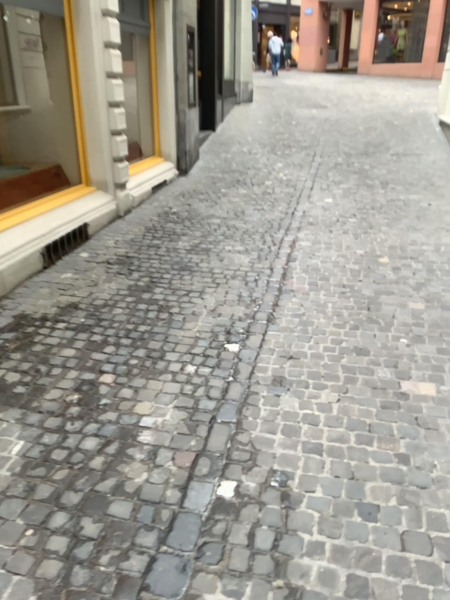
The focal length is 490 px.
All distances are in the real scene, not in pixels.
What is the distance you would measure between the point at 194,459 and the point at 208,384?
59cm

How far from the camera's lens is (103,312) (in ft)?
11.7

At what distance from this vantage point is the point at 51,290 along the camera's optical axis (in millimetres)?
3885

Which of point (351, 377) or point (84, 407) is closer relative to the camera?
point (84, 407)

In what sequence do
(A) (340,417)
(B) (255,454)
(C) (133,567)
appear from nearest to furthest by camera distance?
(C) (133,567) → (B) (255,454) → (A) (340,417)

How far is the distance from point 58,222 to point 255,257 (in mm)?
1879

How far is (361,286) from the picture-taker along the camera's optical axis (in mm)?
3904

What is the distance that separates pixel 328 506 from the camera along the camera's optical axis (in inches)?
77.3

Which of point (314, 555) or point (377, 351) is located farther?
point (377, 351)

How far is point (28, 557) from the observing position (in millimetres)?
1749

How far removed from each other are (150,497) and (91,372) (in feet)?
3.34

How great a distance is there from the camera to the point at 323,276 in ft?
13.4

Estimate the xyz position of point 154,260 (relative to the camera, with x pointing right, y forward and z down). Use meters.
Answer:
(-0.62, 4.43, -0.30)

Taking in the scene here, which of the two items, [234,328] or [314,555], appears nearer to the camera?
[314,555]

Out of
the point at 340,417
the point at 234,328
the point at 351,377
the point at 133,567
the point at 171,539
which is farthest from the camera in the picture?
the point at 234,328

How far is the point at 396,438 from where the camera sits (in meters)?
2.32

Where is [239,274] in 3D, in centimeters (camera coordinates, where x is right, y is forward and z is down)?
(13, 416, -16)

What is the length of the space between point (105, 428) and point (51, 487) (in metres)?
0.40

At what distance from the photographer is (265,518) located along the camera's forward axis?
1916 millimetres

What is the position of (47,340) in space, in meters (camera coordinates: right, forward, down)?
(-1.15, 3.19, 0.30)

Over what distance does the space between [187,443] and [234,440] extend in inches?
8.7

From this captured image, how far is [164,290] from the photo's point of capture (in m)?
3.85

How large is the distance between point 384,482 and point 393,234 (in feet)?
10.8
